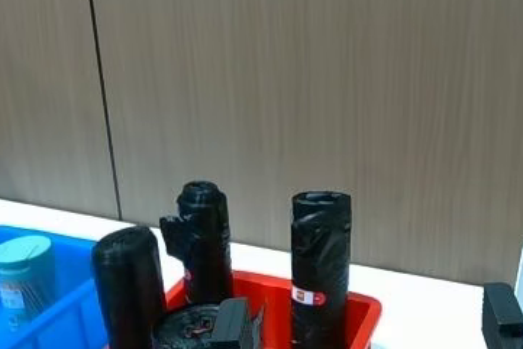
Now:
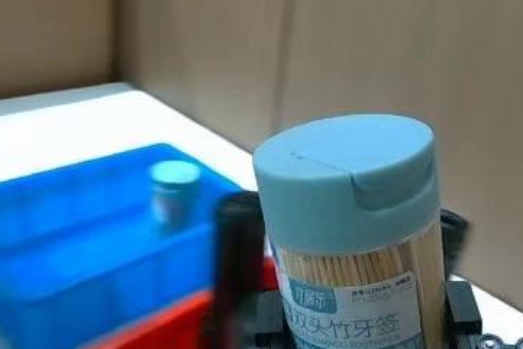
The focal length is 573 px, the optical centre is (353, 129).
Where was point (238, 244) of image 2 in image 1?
[131, 282]
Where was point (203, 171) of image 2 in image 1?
[53, 239]
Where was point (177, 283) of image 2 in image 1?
out of view
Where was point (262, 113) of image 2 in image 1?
[99, 168]
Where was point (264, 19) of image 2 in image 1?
[75, 69]
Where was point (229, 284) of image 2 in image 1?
[131, 327]
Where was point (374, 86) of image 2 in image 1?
[213, 105]
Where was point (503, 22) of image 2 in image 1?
[322, 12]
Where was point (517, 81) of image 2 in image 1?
[349, 63]
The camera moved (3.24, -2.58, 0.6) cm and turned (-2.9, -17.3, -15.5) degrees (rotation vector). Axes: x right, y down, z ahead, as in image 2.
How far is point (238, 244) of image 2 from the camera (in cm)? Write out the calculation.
Same point in image 1: (131, 282)
Lens distortion: small
Corrected for the turn = (131, 282) rotated by (2.9, 17.3, 15.5) degrees = (288, 204)
Disparity in x = 288 - 238 = 50 px
Pixels from centre = 288 - 353 = -65 px
Depth = (focal length * move right - pixels from centre * move ahead) / disparity = (573 * 3.24 - (-65) * 0.6) / 50 = (1856.52 - (-39)) / 50 = 1895.52 / 50 = 37.9 cm
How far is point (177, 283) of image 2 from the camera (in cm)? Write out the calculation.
Same point in image 1: out of view, so can't triangulate
Depth by eye ≈ 51.8 cm
